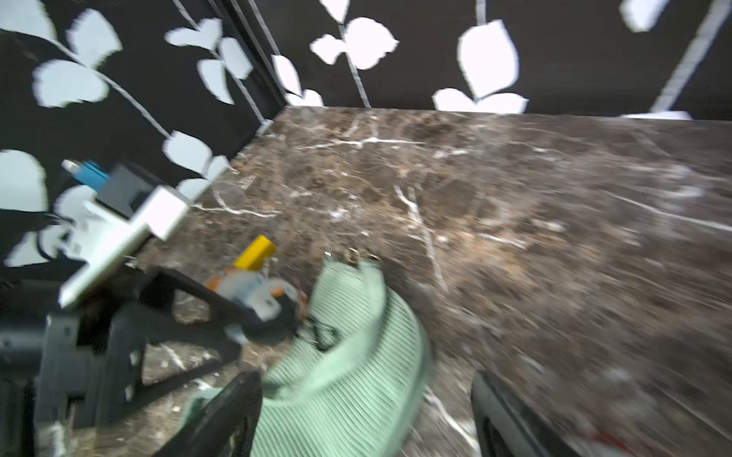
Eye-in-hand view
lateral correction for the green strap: Left.
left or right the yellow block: Left.
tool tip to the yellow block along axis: 27 centimetres.
